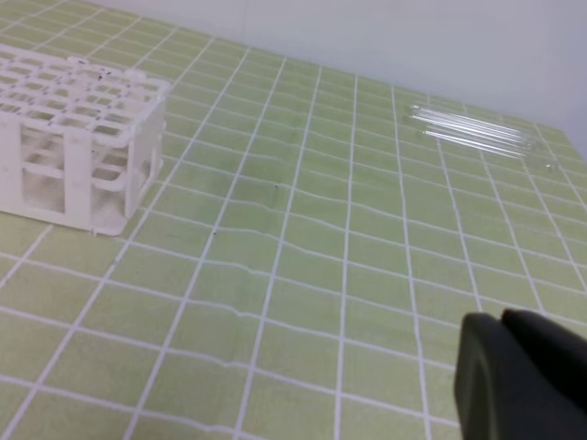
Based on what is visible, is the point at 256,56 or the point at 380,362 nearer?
the point at 380,362

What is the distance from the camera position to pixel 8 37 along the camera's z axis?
22.89 inches

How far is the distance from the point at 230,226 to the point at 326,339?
11.4cm

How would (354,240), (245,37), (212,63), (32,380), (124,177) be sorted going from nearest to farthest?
1. (32,380)
2. (124,177)
3. (354,240)
4. (212,63)
5. (245,37)

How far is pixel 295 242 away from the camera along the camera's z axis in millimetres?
399

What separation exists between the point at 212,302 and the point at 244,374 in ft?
0.176

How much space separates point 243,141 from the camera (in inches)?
20.15

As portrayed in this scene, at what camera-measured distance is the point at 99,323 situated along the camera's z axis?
11.57 inches

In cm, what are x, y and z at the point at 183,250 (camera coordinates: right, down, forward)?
(-7.0, 1.9, 36.0)

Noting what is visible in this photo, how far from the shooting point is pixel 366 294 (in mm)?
369

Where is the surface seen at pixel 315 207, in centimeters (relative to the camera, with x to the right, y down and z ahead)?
(1.8, -1.0, 44.6)

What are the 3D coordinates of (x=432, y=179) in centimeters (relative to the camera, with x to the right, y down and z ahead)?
(13.0, -3.8, 53.8)

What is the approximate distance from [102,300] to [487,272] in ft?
0.898

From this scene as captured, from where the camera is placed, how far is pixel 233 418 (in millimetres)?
266

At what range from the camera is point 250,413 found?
270 mm

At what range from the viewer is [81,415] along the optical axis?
248mm

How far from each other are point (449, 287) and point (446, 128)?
0.309 meters

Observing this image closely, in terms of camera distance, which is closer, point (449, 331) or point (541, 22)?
point (449, 331)

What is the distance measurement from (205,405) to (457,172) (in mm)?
383

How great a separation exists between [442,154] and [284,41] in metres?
0.284

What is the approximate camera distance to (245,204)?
42.3 cm

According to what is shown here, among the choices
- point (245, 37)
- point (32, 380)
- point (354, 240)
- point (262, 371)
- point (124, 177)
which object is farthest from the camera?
point (245, 37)
